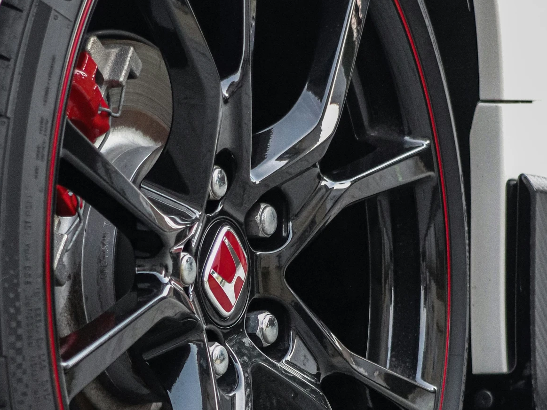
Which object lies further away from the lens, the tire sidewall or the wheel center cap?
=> the wheel center cap
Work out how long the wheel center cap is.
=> approximately 0.06 metres
